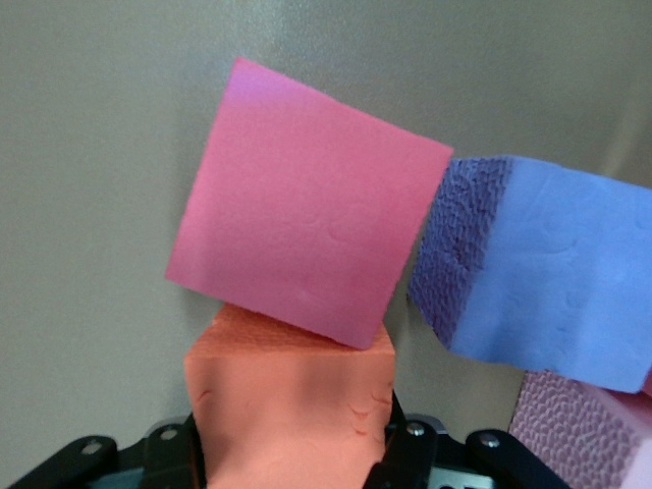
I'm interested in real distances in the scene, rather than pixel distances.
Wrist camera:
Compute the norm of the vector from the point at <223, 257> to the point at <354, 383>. 48 millimeters
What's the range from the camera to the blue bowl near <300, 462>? No blue bowl in view
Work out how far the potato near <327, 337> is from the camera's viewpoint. Not visible
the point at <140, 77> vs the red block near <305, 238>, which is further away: The point at <140, 77>
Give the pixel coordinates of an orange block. <290, 417>
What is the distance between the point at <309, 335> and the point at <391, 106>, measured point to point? 95 millimeters
